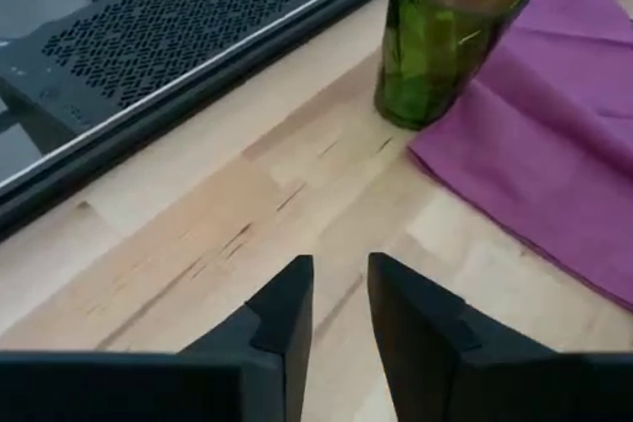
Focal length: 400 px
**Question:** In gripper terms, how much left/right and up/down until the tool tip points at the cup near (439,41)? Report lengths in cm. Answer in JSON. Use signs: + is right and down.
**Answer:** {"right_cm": 7.4, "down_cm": -6.7}

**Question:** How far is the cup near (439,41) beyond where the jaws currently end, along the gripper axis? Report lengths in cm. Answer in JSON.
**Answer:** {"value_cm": 18.1}

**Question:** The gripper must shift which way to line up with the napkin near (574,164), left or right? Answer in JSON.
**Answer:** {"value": "right"}

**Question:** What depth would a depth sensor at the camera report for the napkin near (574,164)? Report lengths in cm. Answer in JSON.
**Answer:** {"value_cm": 32.6}

